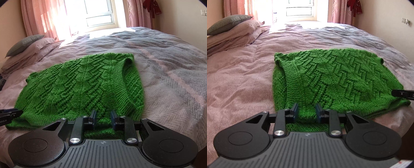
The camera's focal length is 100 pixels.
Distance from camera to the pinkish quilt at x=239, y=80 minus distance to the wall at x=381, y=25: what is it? Something like -935 mm.
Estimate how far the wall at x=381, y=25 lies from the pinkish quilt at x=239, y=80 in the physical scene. Around 2164 mm.
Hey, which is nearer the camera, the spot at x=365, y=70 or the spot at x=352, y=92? That would be the spot at x=352, y=92.
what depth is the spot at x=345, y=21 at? It's about 1723 mm away.
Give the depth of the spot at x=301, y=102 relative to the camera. Somewhere near 172 mm.
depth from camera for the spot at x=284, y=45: Looks like 481 mm.
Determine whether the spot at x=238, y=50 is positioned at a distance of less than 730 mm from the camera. yes
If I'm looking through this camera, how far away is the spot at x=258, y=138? The camera is 50 mm from the spot at x=258, y=138.
